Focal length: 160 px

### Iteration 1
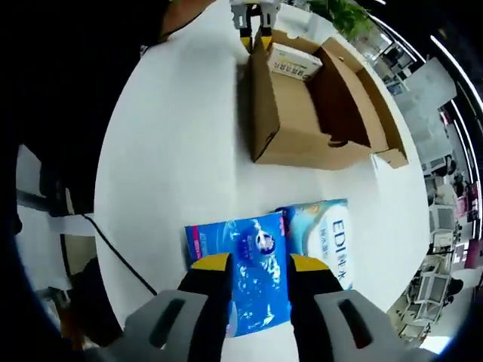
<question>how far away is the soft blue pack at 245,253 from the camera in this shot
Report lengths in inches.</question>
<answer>about 5.5 in</answer>
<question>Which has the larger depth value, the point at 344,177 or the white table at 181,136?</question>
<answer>the point at 344,177</answer>
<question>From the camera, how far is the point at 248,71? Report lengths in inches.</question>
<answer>about 10.9 in</answer>

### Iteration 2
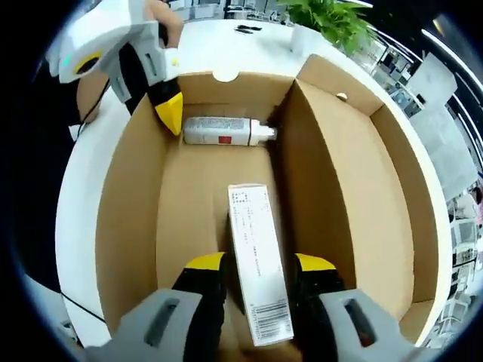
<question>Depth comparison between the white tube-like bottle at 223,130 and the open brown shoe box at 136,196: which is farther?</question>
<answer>the white tube-like bottle</answer>
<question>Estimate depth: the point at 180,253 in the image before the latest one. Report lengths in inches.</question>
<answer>about 6.8 in</answer>
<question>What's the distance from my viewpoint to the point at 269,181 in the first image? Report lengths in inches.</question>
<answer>about 8.9 in</answer>
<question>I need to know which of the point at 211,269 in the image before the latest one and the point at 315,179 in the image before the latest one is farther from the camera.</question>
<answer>the point at 315,179 in the image before the latest one</answer>
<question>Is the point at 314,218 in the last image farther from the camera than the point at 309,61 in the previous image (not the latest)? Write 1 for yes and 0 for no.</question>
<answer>0</answer>
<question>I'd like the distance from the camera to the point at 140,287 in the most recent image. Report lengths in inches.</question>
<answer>about 3.5 in</answer>
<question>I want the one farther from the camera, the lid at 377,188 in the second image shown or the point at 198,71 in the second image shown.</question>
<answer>the point at 198,71 in the second image shown</answer>
